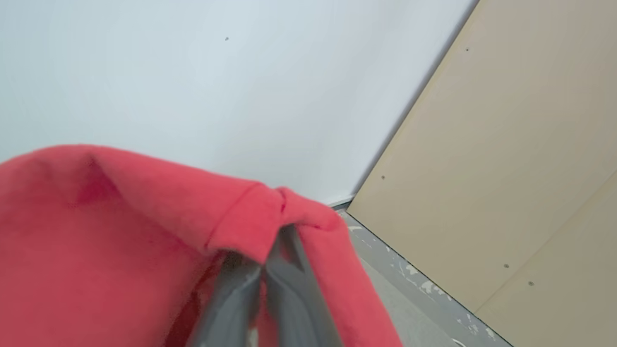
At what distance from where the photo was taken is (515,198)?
113.0 centimetres

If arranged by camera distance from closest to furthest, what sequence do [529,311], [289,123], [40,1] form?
[40,1], [289,123], [529,311]

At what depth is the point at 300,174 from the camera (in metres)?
0.966

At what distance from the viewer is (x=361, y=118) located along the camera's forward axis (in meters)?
1.066

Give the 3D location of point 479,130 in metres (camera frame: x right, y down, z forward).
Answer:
(0.531, -0.131, 1.165)

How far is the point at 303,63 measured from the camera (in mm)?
732

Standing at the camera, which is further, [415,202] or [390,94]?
[415,202]

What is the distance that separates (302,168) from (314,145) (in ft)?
0.237

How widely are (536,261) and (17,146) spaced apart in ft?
4.356

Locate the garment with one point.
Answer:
(18, 278)

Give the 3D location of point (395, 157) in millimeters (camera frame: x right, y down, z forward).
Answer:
(309, -55, 1302)

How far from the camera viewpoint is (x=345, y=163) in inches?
45.70

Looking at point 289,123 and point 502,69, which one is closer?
point 289,123

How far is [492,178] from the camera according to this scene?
3.797 ft

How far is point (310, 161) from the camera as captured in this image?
974 mm

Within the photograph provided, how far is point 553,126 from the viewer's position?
1074 mm

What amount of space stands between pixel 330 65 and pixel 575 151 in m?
0.761

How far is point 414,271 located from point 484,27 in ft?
2.685
